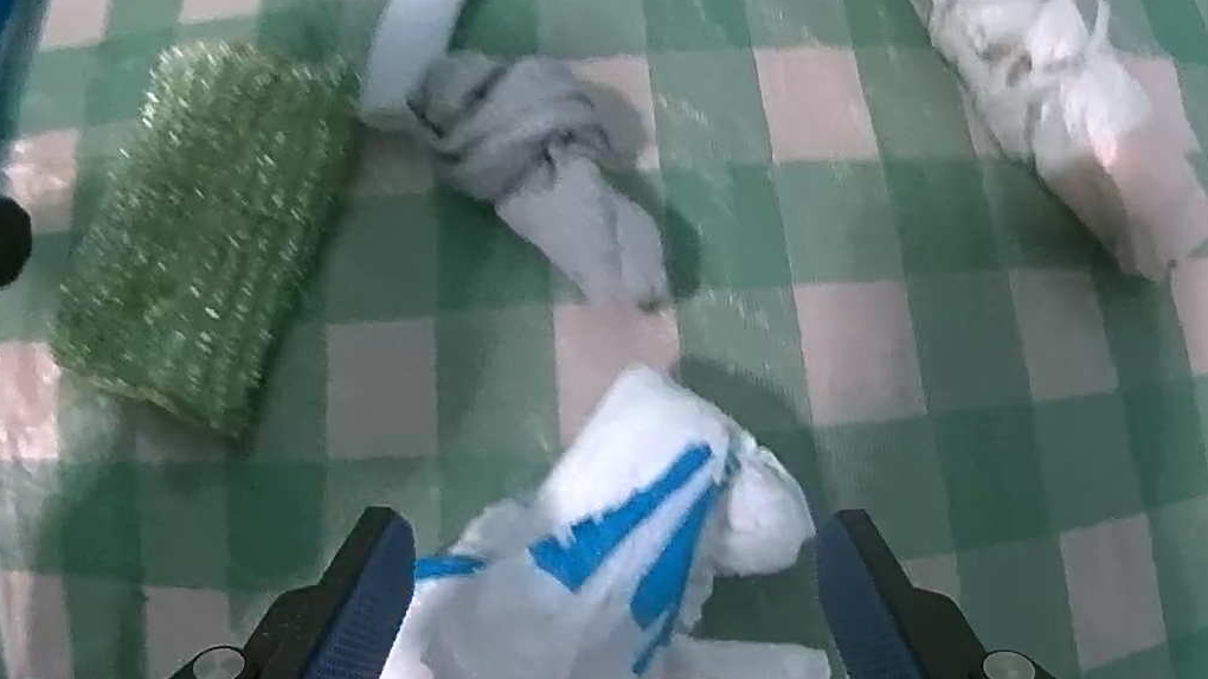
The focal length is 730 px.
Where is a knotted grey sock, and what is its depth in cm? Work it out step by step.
Pixel: (513, 135)
Endpoints: (496, 210), (615, 143)
Size in the image = √((615 − 496)² + (210 − 143)²) = 137 px
True size ≈ 3.1 cm
Depth = focal length × true size / size in the image = 730 × 3.1 / 137 = 16.5 cm
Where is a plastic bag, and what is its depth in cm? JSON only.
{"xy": [539, 644], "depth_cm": 10.8}
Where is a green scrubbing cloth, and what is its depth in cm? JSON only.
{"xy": [197, 252], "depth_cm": 17.0}
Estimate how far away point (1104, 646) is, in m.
0.146
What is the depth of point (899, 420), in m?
0.167
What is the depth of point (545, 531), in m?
0.122
